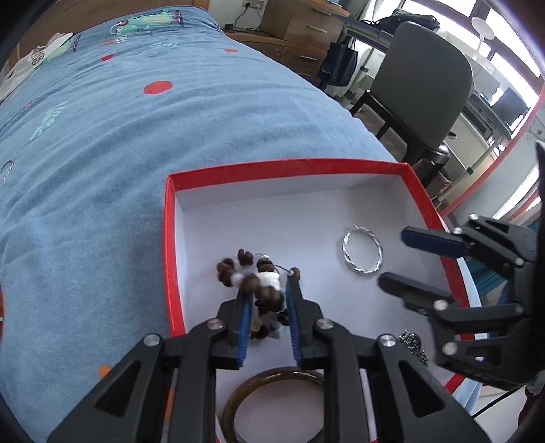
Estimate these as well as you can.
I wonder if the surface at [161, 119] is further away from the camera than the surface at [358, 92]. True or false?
false
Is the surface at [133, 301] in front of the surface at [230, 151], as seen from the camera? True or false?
true
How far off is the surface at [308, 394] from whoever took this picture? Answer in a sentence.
That's 10.0 cm.
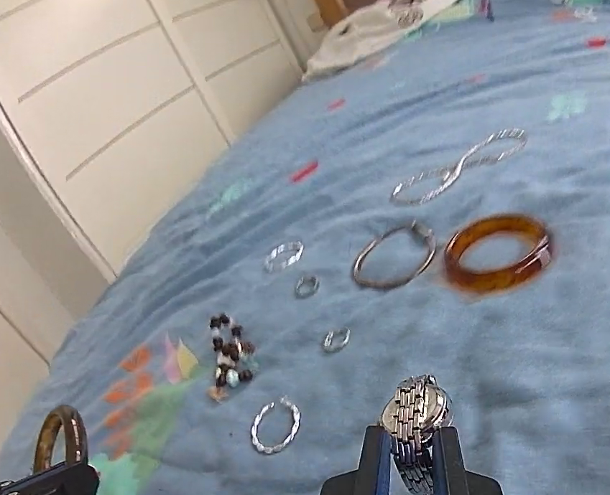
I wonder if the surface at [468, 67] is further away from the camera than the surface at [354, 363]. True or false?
true
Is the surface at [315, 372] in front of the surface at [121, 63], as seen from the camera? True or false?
true
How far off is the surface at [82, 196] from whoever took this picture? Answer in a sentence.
That's 120.7 cm.
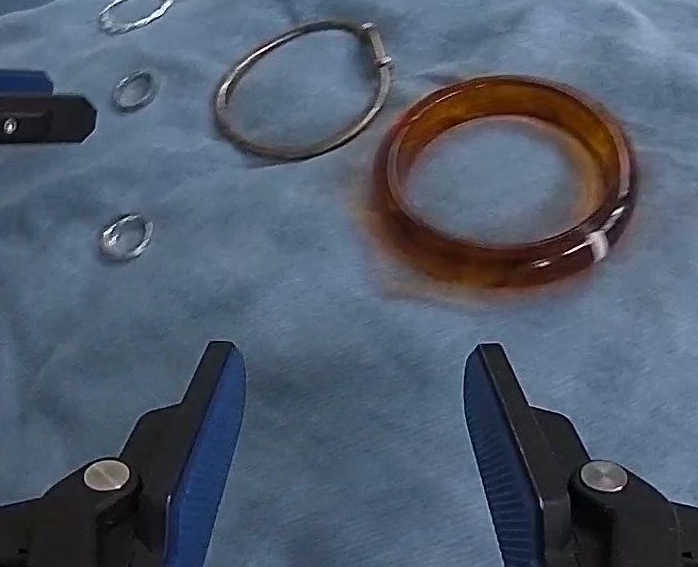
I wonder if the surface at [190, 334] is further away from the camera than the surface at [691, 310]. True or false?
true
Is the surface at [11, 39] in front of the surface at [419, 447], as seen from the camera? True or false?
false
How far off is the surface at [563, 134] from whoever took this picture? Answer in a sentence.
That's 17.7 cm.
